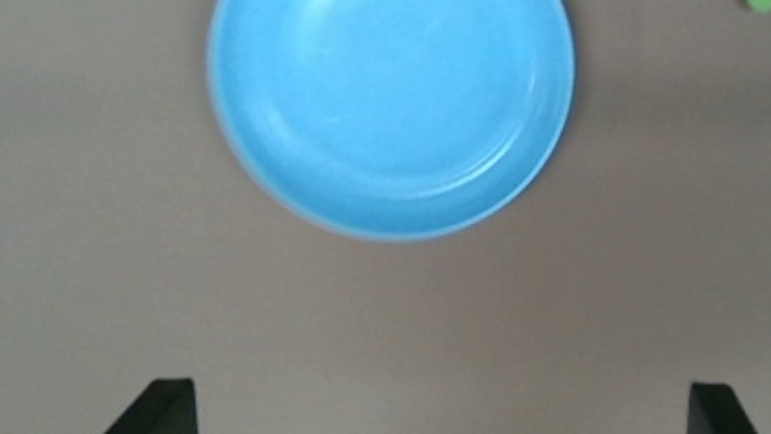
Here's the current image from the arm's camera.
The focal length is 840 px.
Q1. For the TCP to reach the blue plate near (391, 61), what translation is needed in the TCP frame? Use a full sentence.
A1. 4.9 centimetres left, 6.5 centimetres up and 32.1 centimetres forward to get there.

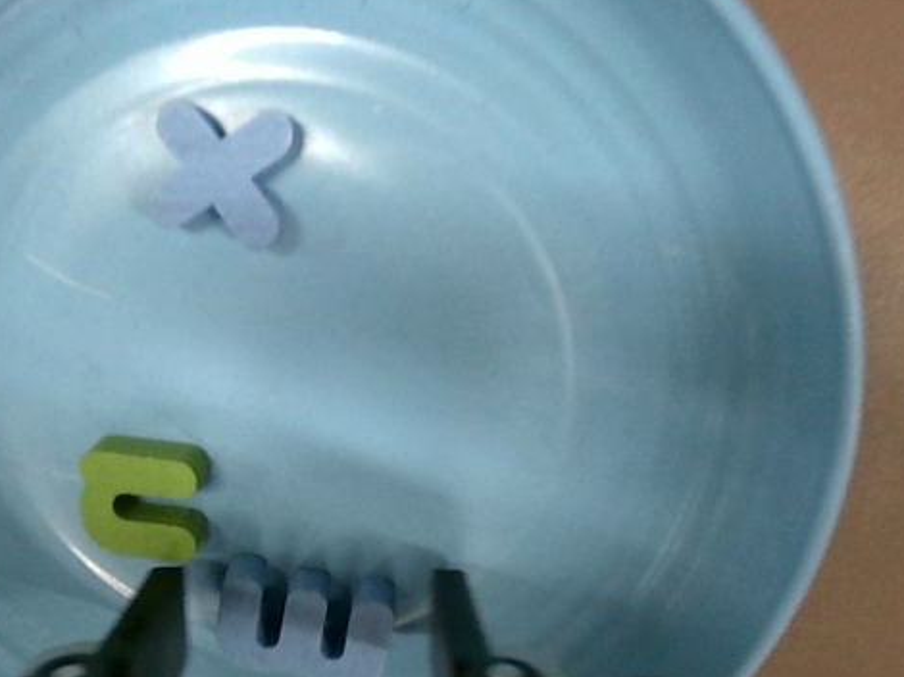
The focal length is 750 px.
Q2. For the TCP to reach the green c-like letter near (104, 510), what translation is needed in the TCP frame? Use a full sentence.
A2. 3.9 centimetres left, 3.2 centimetres up and 1.2 centimetres back to get there.

